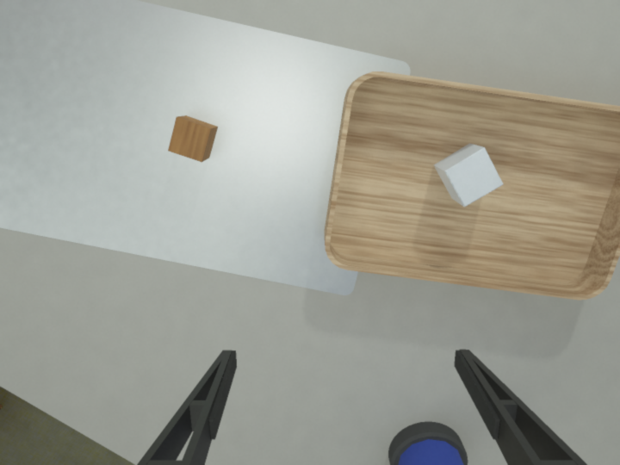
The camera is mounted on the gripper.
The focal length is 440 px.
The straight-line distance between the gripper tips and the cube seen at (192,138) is 0.292 meters.
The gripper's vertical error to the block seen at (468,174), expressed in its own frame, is 0.026 meters up.
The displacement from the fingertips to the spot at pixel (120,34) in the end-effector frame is 0.187 meters left, 0.145 meters up and 0.291 meters forward.
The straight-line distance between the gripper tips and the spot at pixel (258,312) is 0.330 meters.
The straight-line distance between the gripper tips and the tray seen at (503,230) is 0.345 meters.
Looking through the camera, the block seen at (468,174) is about 0.387 meters away.
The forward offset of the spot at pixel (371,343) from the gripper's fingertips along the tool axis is 0.295 meters.
